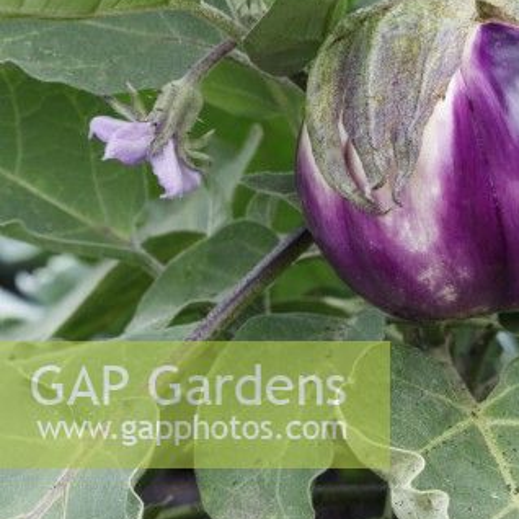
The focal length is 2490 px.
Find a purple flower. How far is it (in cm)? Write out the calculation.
Pixel: (146, 152)
Edge pixels: (95, 118), (198, 185)
Span in the image = √((198 − 95)² + (185 − 118)²) = 123 px
True span ≈ 3.6 cm
Depth = focal length × true span ÷ span in the image = 2490 × 3.6 ÷ 123 = 72.9 cm
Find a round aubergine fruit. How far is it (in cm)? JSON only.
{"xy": [470, 154], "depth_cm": 72.6}
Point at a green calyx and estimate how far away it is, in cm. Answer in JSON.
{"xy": [420, 70], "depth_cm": 73.1}
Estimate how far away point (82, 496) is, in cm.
77.5
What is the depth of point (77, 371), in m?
0.821
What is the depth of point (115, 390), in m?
0.809
